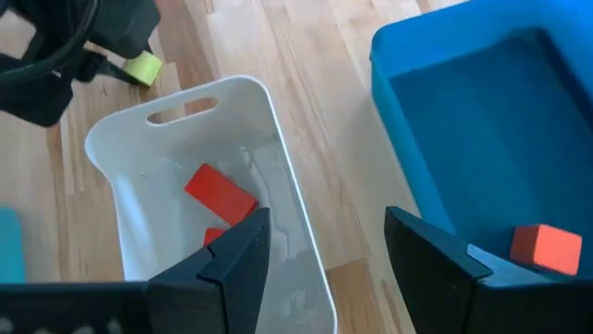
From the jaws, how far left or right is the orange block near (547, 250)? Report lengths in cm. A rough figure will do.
right: 17

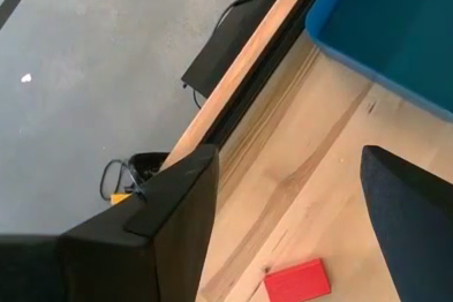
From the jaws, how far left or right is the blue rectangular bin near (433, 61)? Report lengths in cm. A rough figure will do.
right: 16

